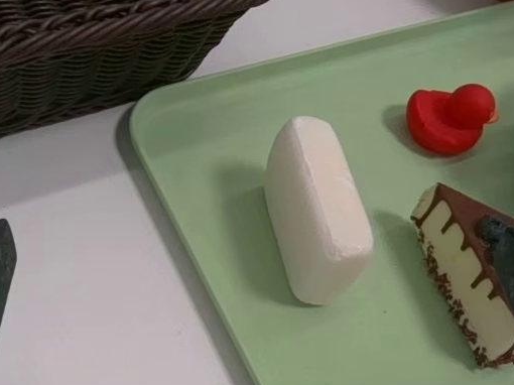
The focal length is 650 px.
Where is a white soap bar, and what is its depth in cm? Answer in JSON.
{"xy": [312, 198], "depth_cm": 31.4}
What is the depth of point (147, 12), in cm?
30.9
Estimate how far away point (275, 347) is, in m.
0.335
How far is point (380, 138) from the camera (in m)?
0.417
